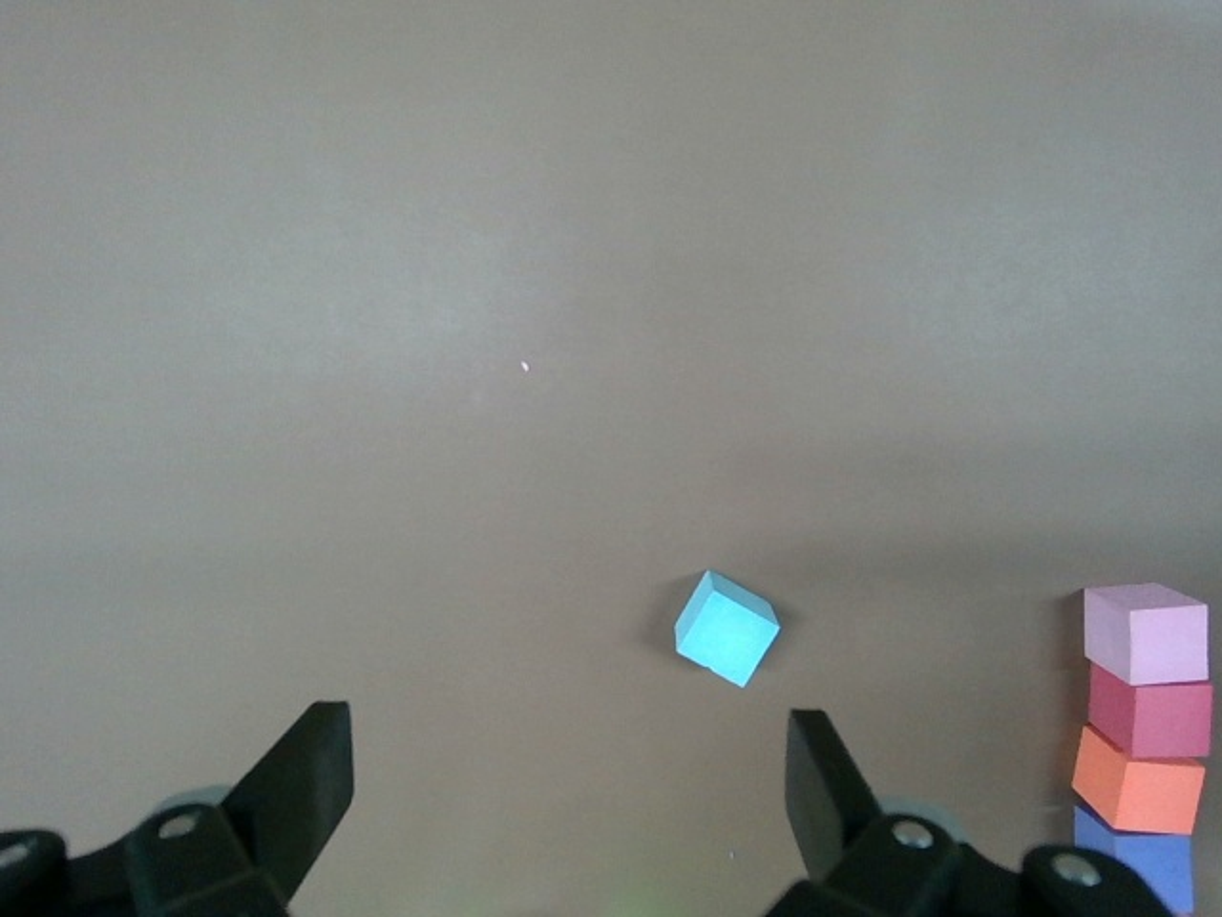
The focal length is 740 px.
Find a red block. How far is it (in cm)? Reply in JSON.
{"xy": [1152, 713], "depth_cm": 57.8}
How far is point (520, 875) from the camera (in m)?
0.683
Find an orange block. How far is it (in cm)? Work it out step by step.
Location: (1138, 782)
Endpoints: (1118, 832), (1142, 761)
Size in pixels = sqrt((1142 - 1118)^2 + (832 - 761)^2) = 75 px
True size: about 6.3 cm
Distance from the camera = focal length * true size / size in pixels = 740 * 6.3 / 75 = 62.2 cm
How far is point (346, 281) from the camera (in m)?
0.614
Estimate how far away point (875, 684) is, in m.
0.645
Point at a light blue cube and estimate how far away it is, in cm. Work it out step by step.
Location: (726, 629)
Endpoints: (684, 605), (765, 651)
Size in pixels = sqrt((765 - 684)^2 + (651 - 605)^2) = 93 px
True size: about 7.5 cm
Distance from the camera = focal length * true size / size in pixels = 740 * 7.5 / 93 = 59.7 cm
